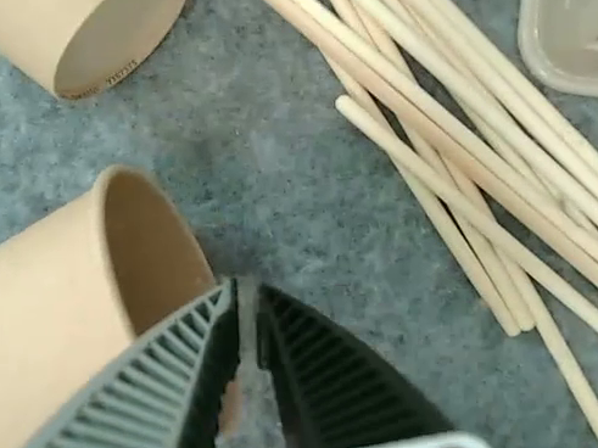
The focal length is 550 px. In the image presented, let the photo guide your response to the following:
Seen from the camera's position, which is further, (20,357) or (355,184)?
(355,184)

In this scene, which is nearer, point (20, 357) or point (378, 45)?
point (20, 357)

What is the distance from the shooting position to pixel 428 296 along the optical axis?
0.184 meters

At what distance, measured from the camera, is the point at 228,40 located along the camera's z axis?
0.178 meters

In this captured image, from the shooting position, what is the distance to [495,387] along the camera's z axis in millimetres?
187

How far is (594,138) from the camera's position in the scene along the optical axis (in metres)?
0.177

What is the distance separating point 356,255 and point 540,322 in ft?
0.197

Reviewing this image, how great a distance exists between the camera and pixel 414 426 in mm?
86

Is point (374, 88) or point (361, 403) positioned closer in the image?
point (361, 403)

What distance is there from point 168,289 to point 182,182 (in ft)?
0.117

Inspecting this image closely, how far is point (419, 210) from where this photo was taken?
7.14 inches

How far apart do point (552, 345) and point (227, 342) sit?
0.369 ft

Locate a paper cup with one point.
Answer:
(22,319)

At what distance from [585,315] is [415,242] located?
55 mm

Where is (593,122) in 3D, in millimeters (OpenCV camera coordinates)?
(93, -32, 177)

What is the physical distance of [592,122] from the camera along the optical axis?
17.7cm

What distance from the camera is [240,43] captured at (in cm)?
17.8

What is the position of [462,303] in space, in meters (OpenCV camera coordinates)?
(0.053, 0.026, 0.184)
